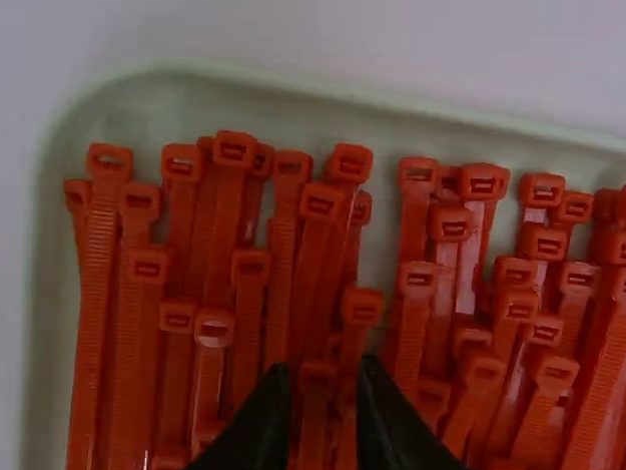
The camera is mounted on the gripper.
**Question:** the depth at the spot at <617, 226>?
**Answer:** Depth: 3.8 inches.

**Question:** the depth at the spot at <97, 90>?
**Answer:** Depth: 3.8 inches.

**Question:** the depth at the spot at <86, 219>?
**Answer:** Depth: 3.8 inches.

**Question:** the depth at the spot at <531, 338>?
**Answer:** Depth: 3.8 inches.

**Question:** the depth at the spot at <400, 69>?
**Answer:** Depth: 4.0 inches.

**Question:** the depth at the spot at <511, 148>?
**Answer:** Depth: 3.9 inches.

